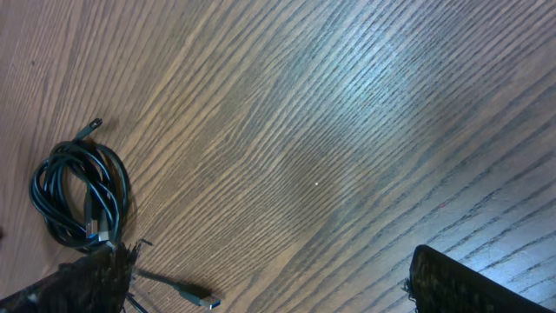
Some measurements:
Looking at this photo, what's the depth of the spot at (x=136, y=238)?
Somewhere near 27.4 cm.

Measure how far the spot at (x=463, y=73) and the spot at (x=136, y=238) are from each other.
Just about 29.3 cm.

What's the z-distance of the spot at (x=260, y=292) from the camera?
About 22.3 cm from the camera.

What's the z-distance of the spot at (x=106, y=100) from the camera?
Around 25.7 cm.

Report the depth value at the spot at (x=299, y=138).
I'd estimate 18.7 cm.

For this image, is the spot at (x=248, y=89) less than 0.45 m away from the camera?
yes

